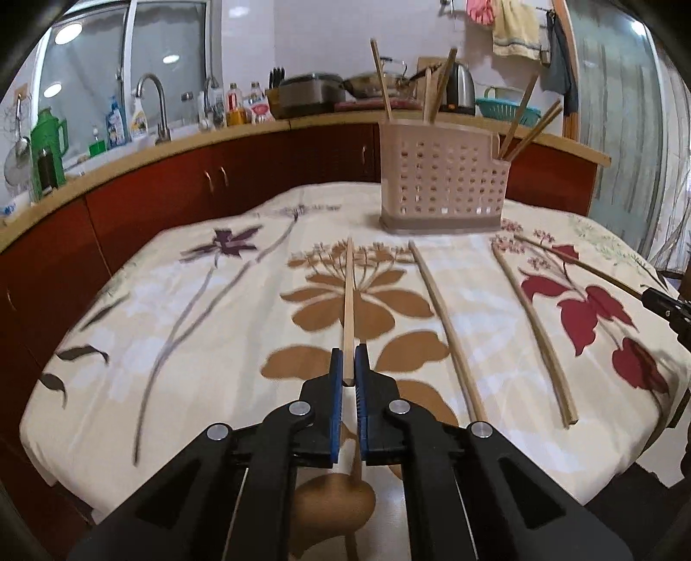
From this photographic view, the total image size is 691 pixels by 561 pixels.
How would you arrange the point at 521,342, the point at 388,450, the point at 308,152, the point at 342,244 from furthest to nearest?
the point at 308,152, the point at 342,244, the point at 521,342, the point at 388,450

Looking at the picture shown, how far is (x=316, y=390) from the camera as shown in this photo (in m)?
0.086

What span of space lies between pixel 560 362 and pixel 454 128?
0.269m

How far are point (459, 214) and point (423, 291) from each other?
0.509 ft

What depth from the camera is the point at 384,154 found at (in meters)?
0.294

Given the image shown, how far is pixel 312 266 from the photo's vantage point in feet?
0.911

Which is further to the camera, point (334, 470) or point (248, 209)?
point (248, 209)

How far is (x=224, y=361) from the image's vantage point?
0.174 meters

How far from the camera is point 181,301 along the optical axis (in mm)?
237

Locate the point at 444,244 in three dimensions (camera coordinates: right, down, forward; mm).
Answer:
(119, -56, 308)

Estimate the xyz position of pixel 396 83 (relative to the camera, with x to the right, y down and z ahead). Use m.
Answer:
(0.191, -0.806, 0.786)

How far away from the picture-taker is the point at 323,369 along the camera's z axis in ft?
0.553

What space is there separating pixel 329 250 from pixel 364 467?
0.779 ft

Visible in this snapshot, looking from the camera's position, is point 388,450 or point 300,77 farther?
point 300,77

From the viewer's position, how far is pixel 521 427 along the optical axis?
11.8 cm

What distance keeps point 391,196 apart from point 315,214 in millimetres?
145

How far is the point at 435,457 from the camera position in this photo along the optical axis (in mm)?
53

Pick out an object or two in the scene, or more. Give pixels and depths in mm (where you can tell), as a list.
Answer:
- beige perforated utensil holder (443, 179): 291 mm
- kitchen counter (194, 142): 570 mm
- wooden chopstick (349, 297)
